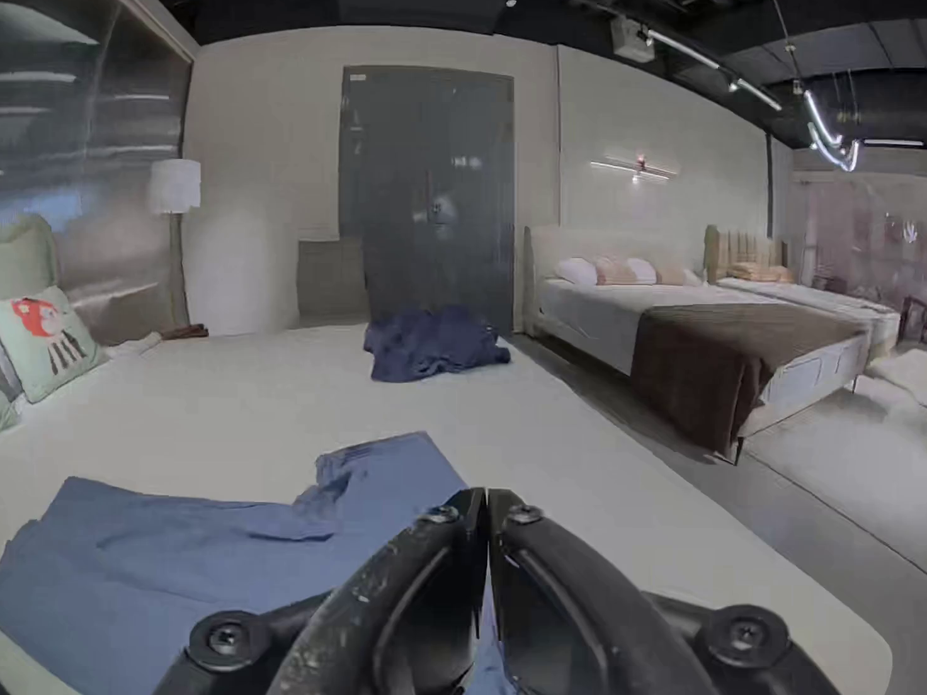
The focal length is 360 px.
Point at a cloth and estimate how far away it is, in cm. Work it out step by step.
Position in the image: (413, 345)
Endpoints: (372, 353), (495, 330)
Span in the image = √((495 - 372)² + (353 - 330)²) = 125 px
Actual span ≈ 32.5 cm
Distance from the camera = focal length · actual span / span in the image = 360 · 32.5 / 125 = 93.6 cm
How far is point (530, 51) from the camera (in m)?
2.548
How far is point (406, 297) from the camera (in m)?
2.882
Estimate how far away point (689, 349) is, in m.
1.376
